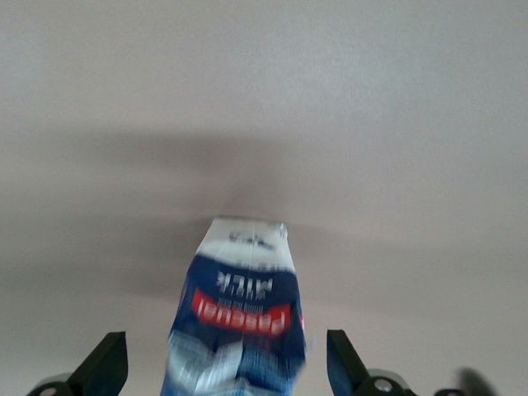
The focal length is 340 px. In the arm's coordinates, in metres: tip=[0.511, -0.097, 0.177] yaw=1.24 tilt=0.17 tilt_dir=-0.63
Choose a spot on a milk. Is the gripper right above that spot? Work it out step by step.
Milk: at (239, 333)
Going straight down, the gripper lands at: (227, 335)
Offset right in the image: about 0.007 m
Offset up in the image: about 0.002 m
Image right, in the arm's axes = (cos(yaw), sin(yaw)) = (cos(1.24), sin(1.24)) = (0.325, 0.946)
Image up, in the arm's axes = (-sin(yaw), cos(yaw)) = (-0.946, 0.325)
Move = offset right * image right + offset up * image up = 0.007 * (0.325, 0.946) + 0.002 * (-0.946, 0.325) = (0.000, 0.007) m
Goal = tip + move = (0.511, -0.097) + (0.000, 0.007) = (0.511, -0.090) m
Length of the move = sqrt(0.000^2 + 0.007^2) = 0.007 m
Lined up (within 0.02 m)? 0.007 < 0.02, so yes
